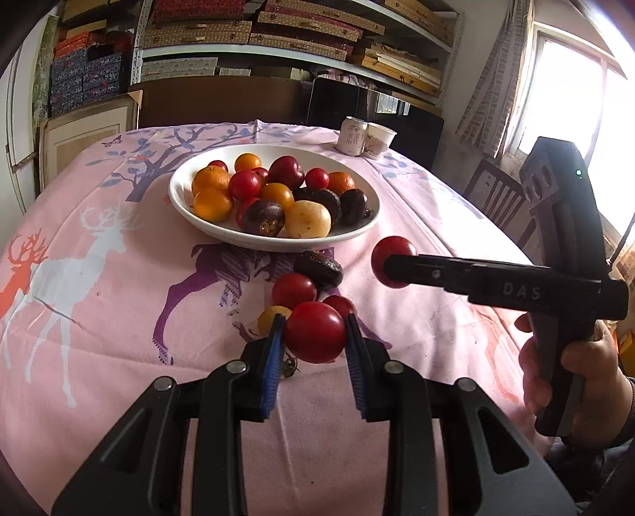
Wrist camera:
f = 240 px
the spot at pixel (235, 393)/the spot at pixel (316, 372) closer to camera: The spot at pixel (235, 393)
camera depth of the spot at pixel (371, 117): 118 cm
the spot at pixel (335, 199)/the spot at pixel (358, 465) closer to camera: The spot at pixel (358, 465)
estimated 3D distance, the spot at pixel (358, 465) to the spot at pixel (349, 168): 36 cm
